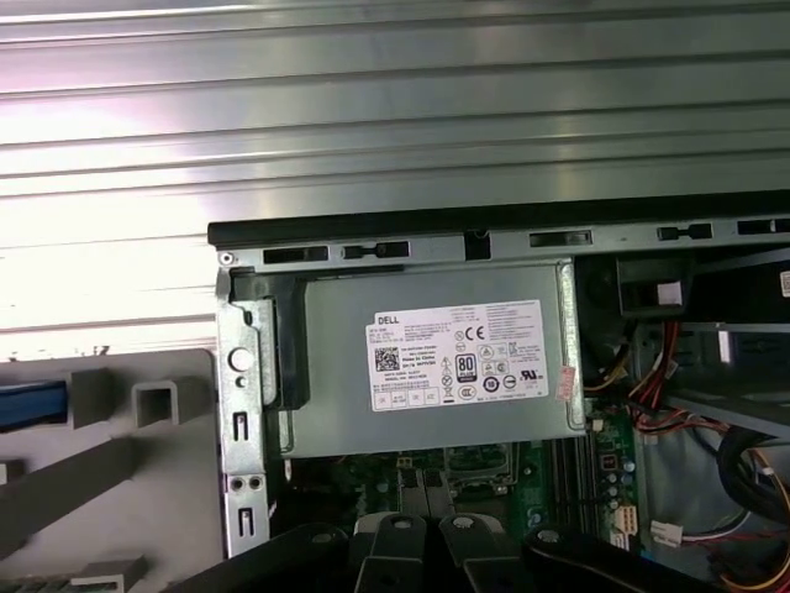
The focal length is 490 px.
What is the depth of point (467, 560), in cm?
9.6
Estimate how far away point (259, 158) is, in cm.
37.6
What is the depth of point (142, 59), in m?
0.377
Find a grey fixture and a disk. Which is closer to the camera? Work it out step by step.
Grey fixture: pixel (173, 494), depth: about 35.7 cm
Disk: pixel (26, 405), depth: about 28.6 cm
Depths: 28.6 < 35.7
Closer to the camera: disk
